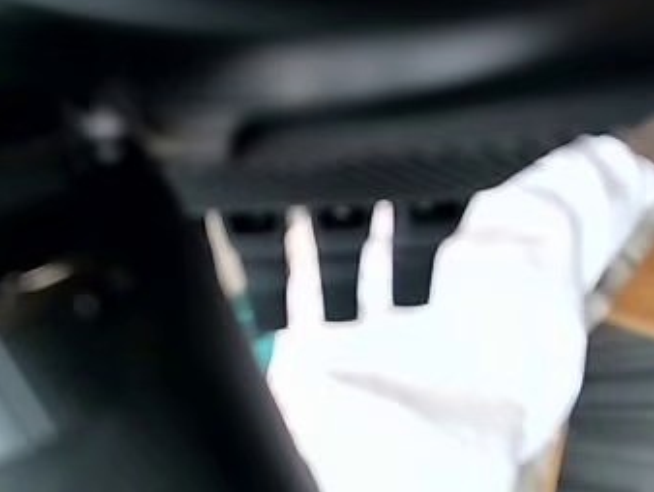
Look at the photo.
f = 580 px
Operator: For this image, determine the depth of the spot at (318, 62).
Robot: Approximately 0.057 m.
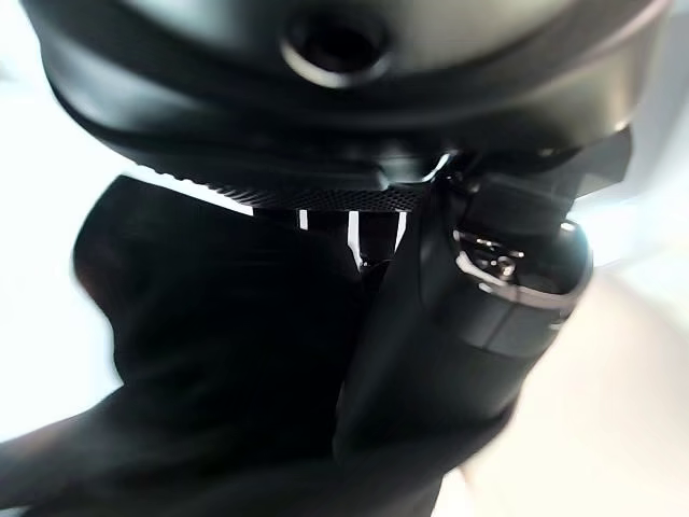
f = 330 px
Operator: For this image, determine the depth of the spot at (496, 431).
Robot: Approximately 0.073 m.
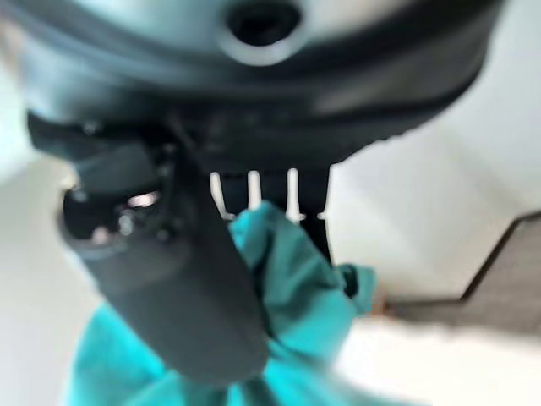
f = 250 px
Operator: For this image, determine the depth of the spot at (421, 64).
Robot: Approximately 0.051 m.
